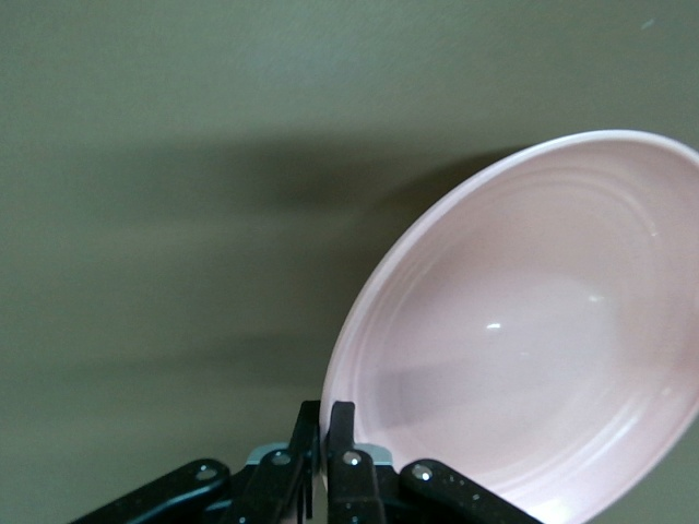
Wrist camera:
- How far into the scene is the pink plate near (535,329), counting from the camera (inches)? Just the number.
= 6.5
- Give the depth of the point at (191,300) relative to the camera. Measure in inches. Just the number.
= 7.4
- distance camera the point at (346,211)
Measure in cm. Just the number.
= 17.8
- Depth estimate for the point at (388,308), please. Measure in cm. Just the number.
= 14.5
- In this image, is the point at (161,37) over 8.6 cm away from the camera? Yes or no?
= yes
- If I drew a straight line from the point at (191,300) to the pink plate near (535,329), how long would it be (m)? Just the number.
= 0.146
